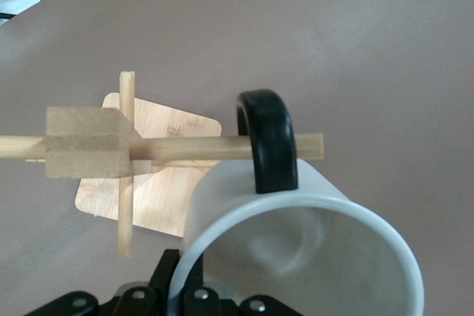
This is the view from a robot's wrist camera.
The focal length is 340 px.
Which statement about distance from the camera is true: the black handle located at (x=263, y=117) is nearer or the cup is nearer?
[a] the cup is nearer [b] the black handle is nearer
b
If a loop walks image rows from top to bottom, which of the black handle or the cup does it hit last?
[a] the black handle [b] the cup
b
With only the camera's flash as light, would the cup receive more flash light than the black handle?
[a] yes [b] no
b
